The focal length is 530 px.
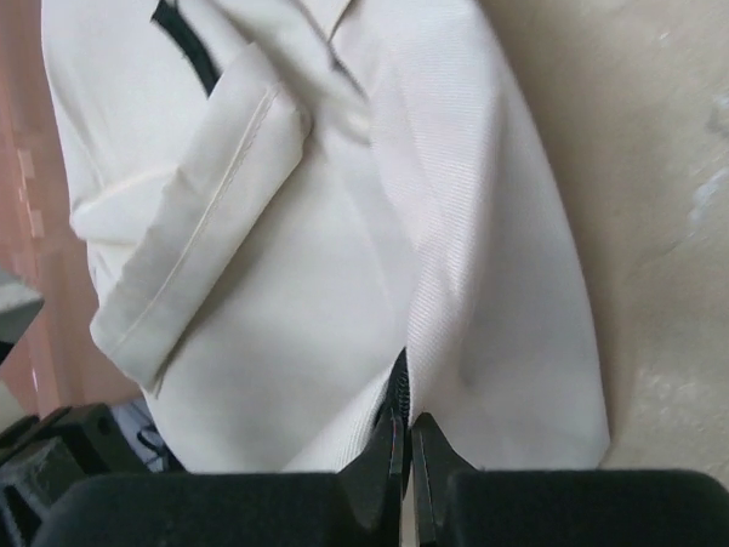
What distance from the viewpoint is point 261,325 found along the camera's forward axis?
0.277 meters

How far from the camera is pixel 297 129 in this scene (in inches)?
9.22

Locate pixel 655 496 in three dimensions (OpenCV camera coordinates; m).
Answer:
(0.018, 0.014, 0.031)

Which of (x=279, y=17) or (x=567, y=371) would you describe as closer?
(x=567, y=371)

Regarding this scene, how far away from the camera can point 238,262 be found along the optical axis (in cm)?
27.8

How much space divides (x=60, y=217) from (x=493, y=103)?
0.404 metres

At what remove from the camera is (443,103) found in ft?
0.582

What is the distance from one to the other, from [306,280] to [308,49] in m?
0.104

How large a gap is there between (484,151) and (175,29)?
0.567 feet

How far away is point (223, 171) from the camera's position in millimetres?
250

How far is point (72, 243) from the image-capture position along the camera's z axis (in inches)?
18.11

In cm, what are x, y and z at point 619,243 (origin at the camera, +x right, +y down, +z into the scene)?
(9.0, -1.1, 17.7)

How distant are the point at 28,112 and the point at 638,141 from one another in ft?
1.448

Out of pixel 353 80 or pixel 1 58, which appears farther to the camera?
pixel 1 58

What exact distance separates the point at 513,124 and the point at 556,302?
0.061 metres

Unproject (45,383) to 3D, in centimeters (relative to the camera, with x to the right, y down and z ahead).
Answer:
(-26.6, 9.3, 46.5)

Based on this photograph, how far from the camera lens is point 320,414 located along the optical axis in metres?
0.265

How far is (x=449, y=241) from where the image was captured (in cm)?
16.2

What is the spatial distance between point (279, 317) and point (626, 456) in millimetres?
170

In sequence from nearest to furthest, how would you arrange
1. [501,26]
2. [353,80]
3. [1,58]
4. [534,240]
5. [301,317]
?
[534,240]
[501,26]
[353,80]
[301,317]
[1,58]

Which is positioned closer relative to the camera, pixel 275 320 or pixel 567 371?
pixel 567 371

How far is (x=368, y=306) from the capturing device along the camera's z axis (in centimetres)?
24.1

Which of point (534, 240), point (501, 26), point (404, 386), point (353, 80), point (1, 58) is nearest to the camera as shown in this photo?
point (404, 386)
